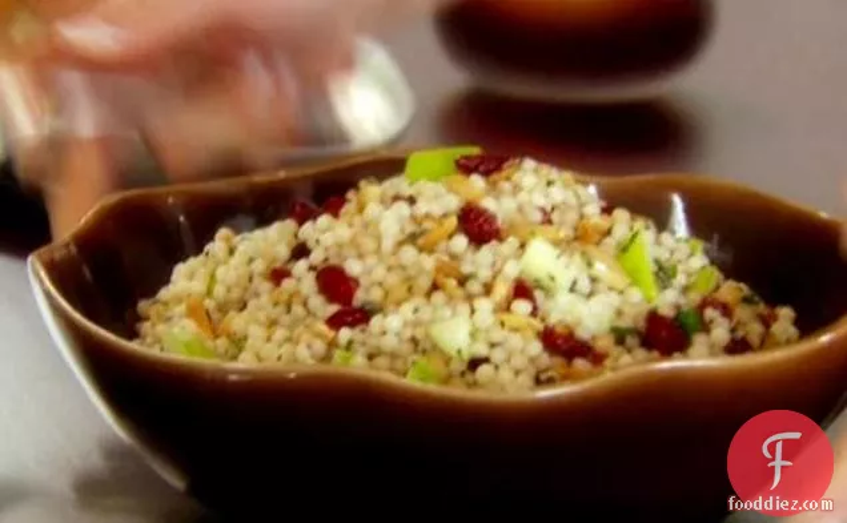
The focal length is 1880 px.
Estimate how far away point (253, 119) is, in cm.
63.3
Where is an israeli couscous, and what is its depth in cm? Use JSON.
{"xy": [458, 282], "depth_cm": 54.7}
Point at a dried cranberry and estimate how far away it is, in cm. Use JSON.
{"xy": [565, 344], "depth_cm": 52.7}
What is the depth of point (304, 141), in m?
0.718
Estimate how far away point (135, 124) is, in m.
0.622
